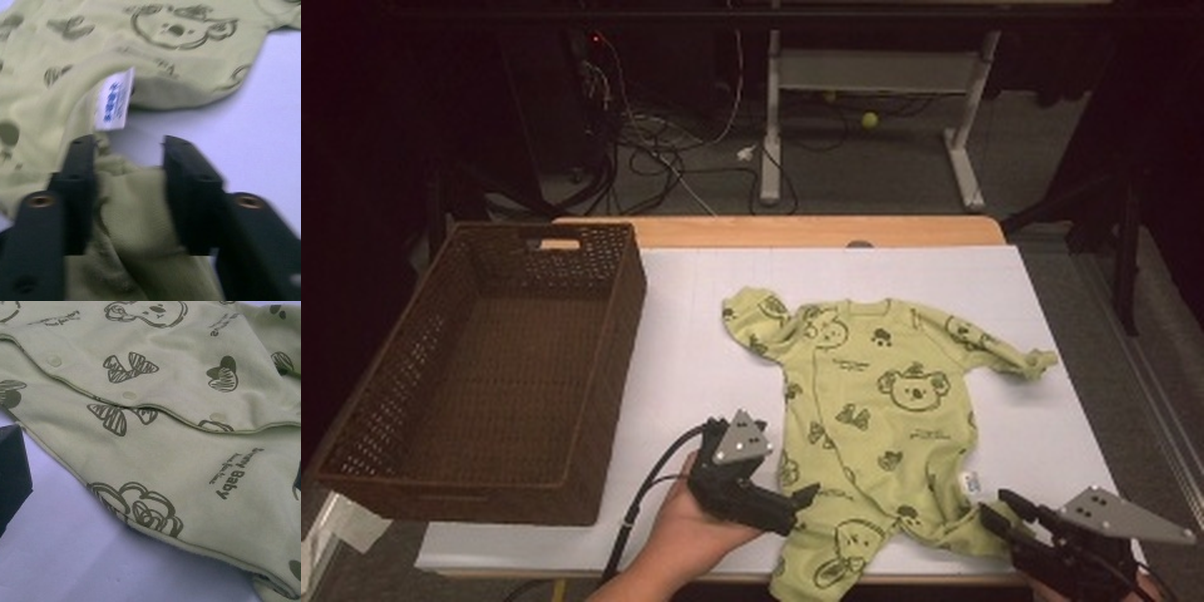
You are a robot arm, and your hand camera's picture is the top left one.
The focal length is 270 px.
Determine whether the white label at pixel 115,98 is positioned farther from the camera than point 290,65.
No
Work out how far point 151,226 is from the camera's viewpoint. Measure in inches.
3.7 in
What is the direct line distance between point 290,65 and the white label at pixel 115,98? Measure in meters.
0.138 m
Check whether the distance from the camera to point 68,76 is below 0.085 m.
No
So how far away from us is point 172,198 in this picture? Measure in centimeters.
9.2 cm
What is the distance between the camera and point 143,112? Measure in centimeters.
17.5 cm
